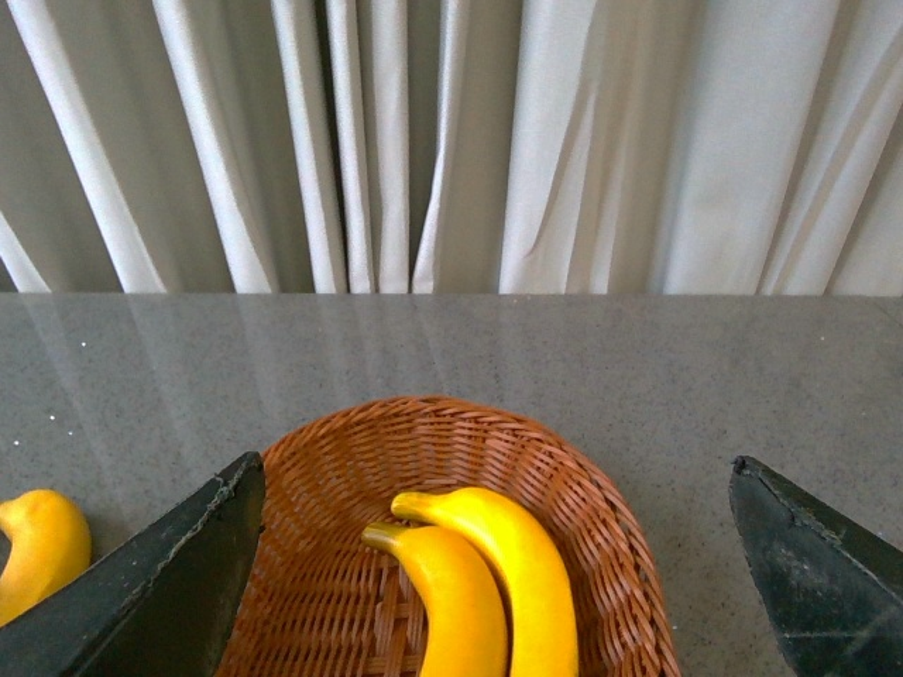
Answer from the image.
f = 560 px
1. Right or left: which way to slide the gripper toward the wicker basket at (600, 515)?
right
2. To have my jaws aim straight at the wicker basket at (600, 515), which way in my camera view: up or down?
down
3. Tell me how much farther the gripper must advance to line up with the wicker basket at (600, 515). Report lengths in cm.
14.5
